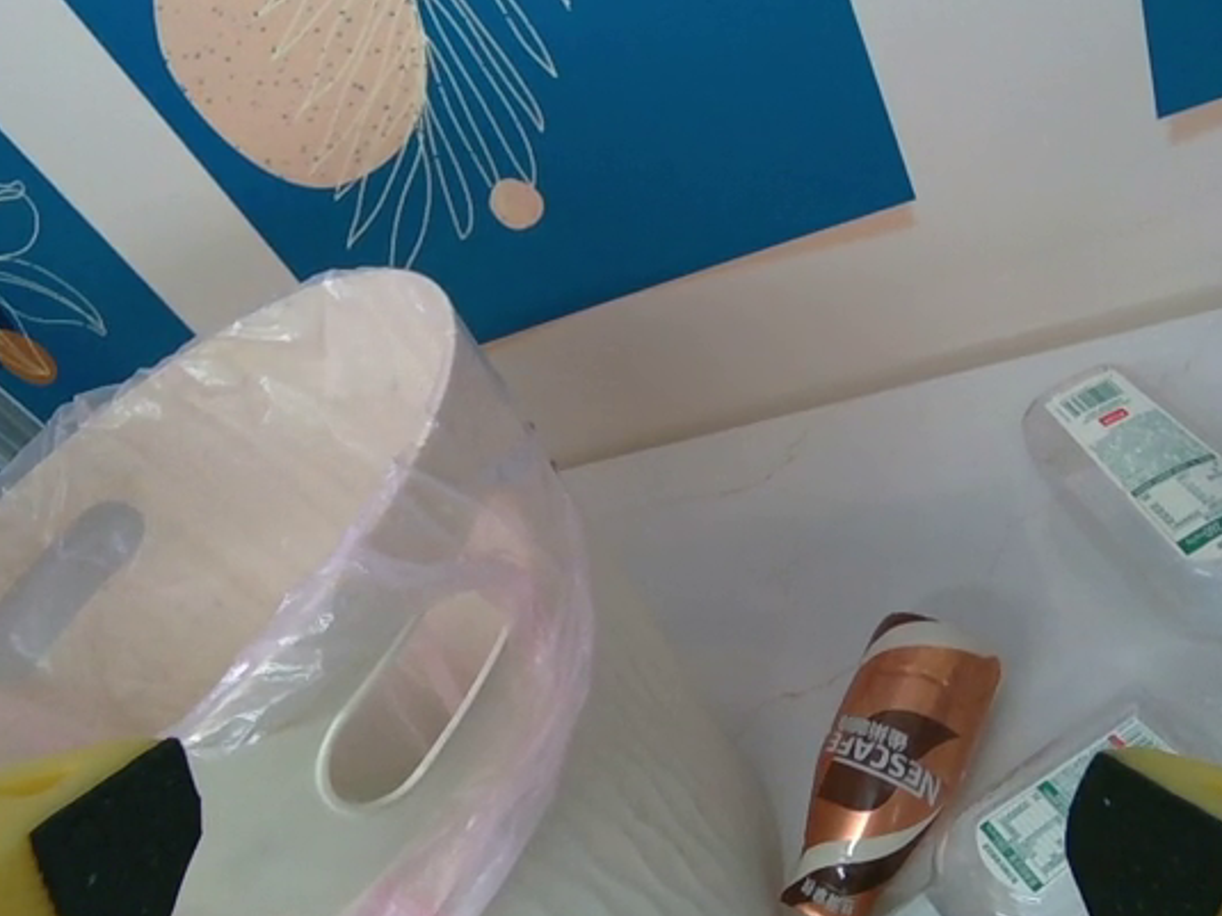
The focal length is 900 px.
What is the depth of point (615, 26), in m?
0.482
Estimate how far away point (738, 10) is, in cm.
46.3
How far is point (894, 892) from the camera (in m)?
0.365
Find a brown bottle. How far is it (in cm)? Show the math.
Position in the image: (921, 695)
Endpoints: (814, 786), (920, 834)
Size in pixels = sqrt((920 - 814)**2 + (834 - 786)**2) = 116 px
Physical size ~ 4.6 cm
Distance from the camera = focal length * physical size / size in pixels = 900 * 4.6 / 116 = 35.7 cm
